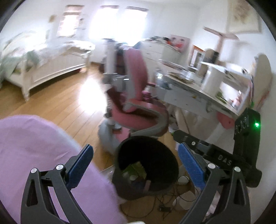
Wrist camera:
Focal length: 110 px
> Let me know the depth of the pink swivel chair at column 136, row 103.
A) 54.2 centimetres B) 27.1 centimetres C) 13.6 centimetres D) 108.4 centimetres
A
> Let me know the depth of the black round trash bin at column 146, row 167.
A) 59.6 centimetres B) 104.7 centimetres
A
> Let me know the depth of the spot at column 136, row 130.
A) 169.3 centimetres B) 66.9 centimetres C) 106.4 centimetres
B
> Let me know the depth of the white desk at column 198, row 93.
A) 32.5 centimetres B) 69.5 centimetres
A
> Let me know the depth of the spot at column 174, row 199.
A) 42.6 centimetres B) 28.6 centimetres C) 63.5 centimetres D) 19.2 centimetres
C
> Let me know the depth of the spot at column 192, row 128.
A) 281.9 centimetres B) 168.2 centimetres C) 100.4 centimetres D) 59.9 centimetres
C
